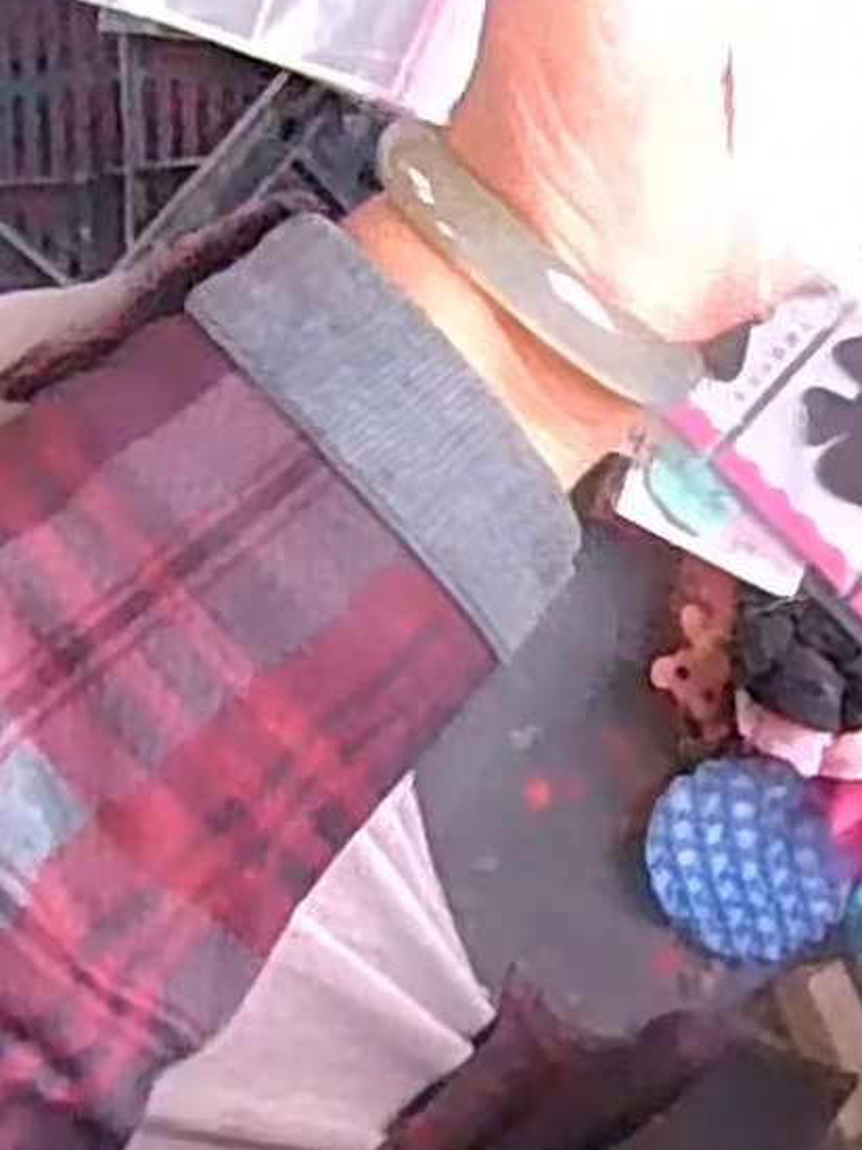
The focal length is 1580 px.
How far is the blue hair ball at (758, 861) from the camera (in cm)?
74.8
